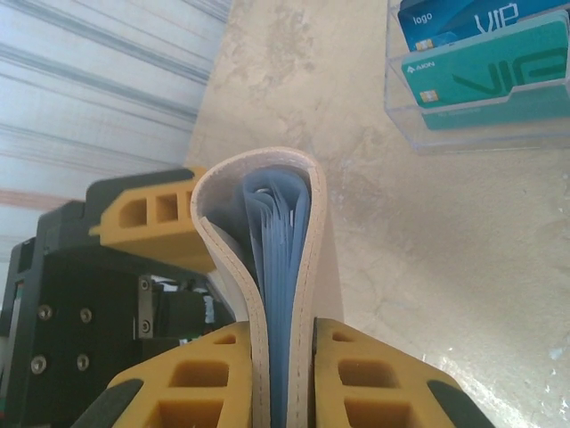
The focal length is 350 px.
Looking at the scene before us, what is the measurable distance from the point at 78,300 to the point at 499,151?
0.792 ft

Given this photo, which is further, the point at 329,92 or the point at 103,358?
the point at 329,92

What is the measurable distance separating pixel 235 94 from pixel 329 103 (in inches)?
8.38

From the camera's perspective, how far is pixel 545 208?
0.20m

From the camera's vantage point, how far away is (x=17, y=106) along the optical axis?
535mm

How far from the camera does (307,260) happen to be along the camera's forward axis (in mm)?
76

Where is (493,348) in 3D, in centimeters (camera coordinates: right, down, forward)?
(12.6, 8.1, 20.7)

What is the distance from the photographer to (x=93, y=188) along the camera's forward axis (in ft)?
0.41

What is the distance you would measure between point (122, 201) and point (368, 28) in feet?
0.97

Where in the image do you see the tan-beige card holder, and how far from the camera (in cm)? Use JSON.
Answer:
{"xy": [257, 158], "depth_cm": 9.4}

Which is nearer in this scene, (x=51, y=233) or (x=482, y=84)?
(x=51, y=233)

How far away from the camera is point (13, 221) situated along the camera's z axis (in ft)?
1.96

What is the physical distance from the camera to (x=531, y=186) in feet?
0.67

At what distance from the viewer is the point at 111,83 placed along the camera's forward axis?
1.936 feet

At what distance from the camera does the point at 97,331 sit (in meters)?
0.13

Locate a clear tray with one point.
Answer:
(445, 133)

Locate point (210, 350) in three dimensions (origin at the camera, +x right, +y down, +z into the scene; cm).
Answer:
(-1.5, 3.0, 7.5)

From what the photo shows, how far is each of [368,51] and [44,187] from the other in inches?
22.58

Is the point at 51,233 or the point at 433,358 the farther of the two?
the point at 433,358
